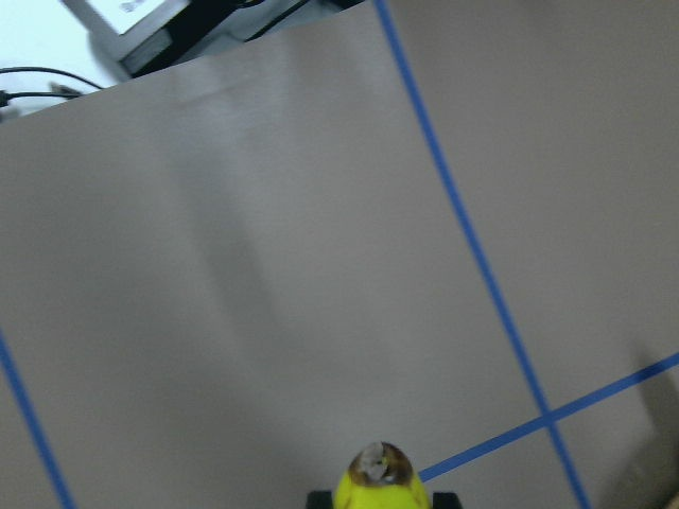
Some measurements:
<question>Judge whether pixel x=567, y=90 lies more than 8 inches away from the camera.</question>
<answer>yes</answer>
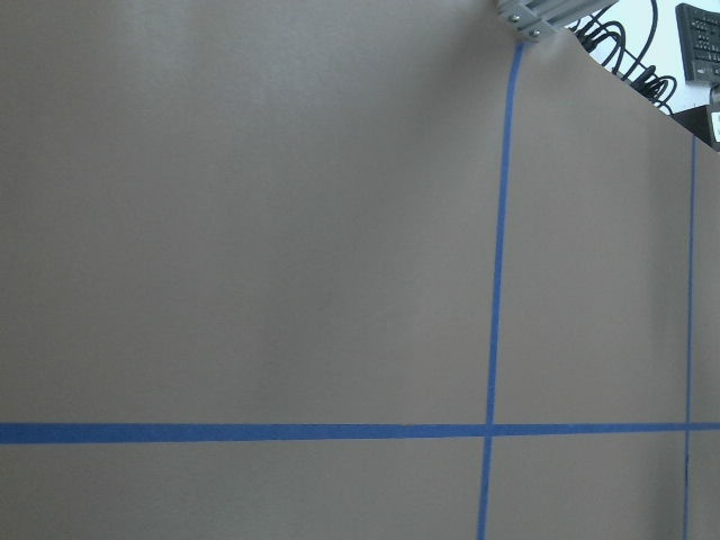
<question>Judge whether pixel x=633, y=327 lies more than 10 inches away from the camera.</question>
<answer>yes</answer>
